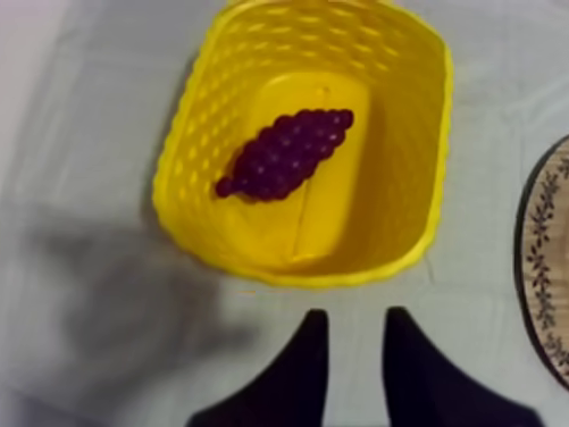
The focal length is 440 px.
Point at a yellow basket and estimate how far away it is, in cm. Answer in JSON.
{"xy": [424, 148], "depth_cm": 33.9}
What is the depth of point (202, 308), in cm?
37.1
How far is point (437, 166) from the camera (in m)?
0.31
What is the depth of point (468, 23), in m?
0.48
